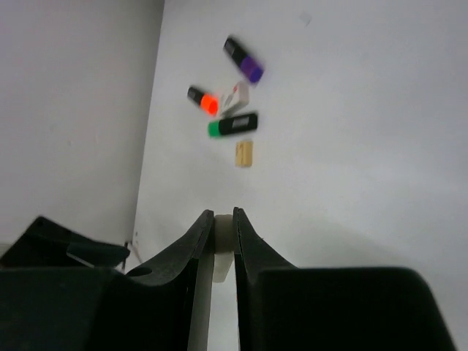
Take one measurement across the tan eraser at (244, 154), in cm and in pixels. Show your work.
True size ≈ 3.5 cm
Opposite edges: (244, 140), (244, 167)
Apparent size = 167 − 140 = 27 px
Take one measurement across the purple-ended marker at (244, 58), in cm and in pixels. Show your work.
True size ≈ 2.6 cm
Opposite edges: (236, 65), (251, 53)
Apparent size = √((251 − 236)² + (65 − 53)²) = 19 px
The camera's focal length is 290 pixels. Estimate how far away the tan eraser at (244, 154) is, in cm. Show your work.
Depth = focal length × true size / apparent size = 290 × 3.5 / 27 = 37.6 cm
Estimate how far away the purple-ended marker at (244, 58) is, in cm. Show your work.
Depth = focal length × true size / apparent size = 290 × 2.6 / 19 = 39.7 cm
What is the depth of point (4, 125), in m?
0.634
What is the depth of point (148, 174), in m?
0.727
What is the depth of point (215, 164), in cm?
46.2
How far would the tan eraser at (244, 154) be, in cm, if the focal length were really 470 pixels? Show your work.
Depth = focal length × true size / apparent size = 470 × 3.5 / 27 = 60.9 cm
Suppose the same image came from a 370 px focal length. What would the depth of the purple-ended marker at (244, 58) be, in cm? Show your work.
Depth = focal length × true size / apparent size = 370 × 2.6 / 19 = 50.6 cm
